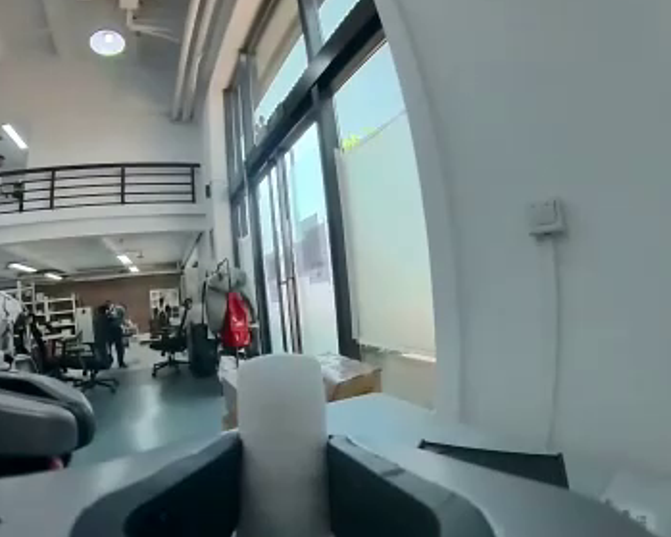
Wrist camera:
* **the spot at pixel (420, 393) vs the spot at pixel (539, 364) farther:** The spot at pixel (420, 393)
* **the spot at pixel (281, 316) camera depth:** 2.75 m
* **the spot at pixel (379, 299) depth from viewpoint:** 1.73 m
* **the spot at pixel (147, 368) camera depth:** 3.97 m
